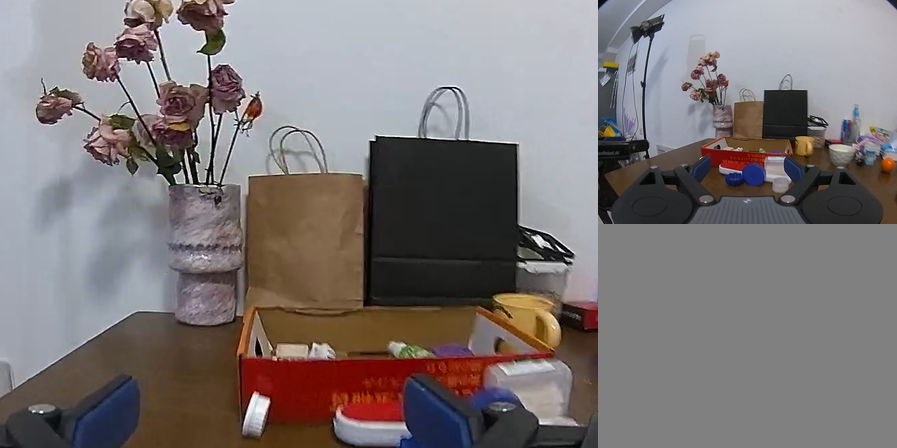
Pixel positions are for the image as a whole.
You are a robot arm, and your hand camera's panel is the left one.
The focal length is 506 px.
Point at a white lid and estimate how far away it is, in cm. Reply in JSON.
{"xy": [256, 414], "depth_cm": 42.6}
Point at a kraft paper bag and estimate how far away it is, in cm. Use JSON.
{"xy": [304, 239], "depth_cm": 85.8}
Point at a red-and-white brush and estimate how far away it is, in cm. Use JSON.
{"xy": [367, 426], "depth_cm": 41.3}
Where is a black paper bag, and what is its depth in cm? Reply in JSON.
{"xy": [442, 219], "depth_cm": 78.6}
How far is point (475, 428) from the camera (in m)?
0.096
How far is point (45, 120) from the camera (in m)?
0.780
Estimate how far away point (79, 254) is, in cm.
98.2
